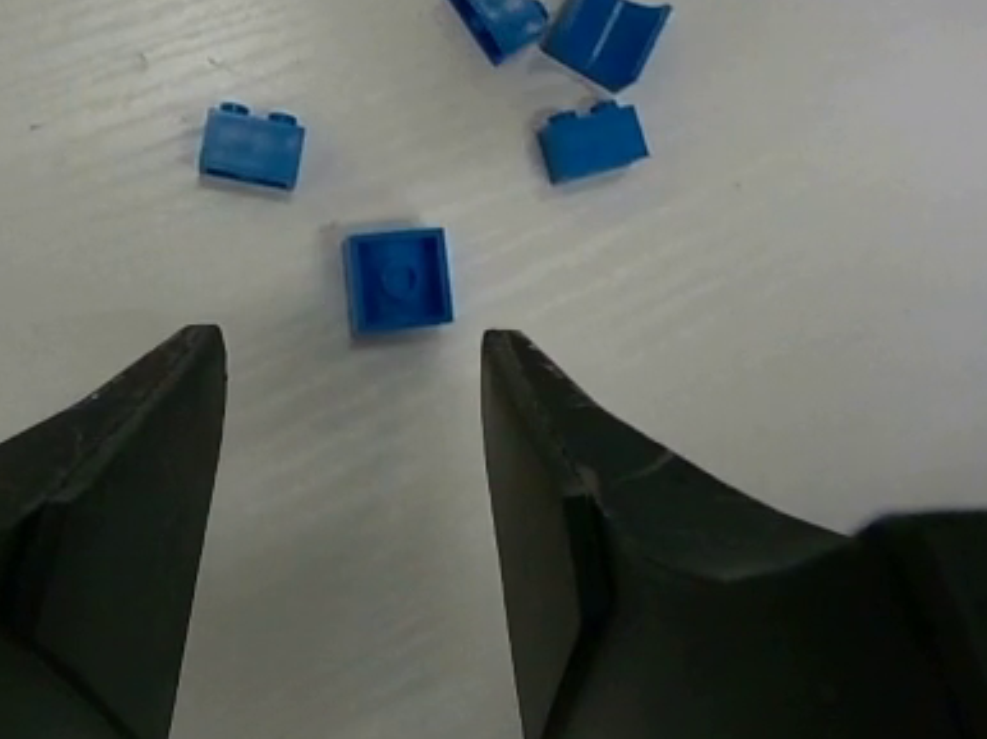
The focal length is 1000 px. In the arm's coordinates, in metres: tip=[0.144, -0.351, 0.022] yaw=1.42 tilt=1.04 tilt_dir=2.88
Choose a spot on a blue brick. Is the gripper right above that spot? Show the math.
Blue brick: pixel (395, 272)
Where the gripper would land: (350, 354)
Error right in the image ~ 0.006 m
Error up in the image ~ 0.013 m
Image right, in the arm's axes = (cos(yaw), sin(yaw)) = (cos(1.42), sin(1.42)) = (0.150, 0.989)
Image up, in the arm's axes = (-sin(yaw), cos(yaw)) = (-0.989, 0.150)
Move = error right * image right + error up * image up = 0.006 * (0.150, 0.989) + 0.013 * (-0.989, 0.150) = (-0.012, 0.008) m
Target = tip + move = (0.144, -0.351) + (-0.012, 0.008) = (0.132, -0.343) m
Distance to move = sqrt((-0.012)**2 + 0.008**2) = 0.014 m
Lined up (within 0.02 m)? 0.014 < 0.02, so yes
